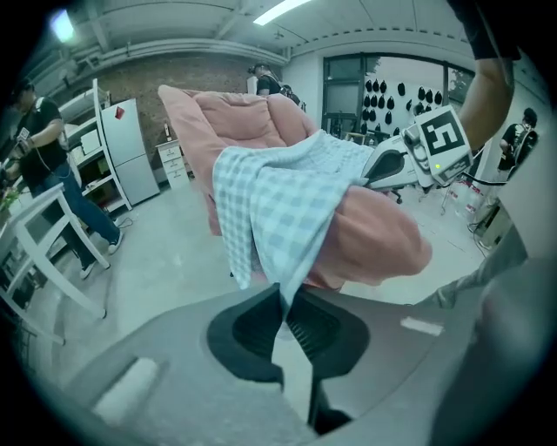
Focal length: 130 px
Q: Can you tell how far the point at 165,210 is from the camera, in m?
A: The depth is 1.256 m.
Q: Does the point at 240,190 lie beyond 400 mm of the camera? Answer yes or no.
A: No
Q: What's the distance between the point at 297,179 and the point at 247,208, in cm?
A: It comes to 7.4 cm.
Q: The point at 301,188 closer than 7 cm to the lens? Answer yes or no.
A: No
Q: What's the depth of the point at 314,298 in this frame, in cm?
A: Its depth is about 8.0 cm.
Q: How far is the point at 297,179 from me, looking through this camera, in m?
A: The point at 297,179 sits about 0.137 m away.
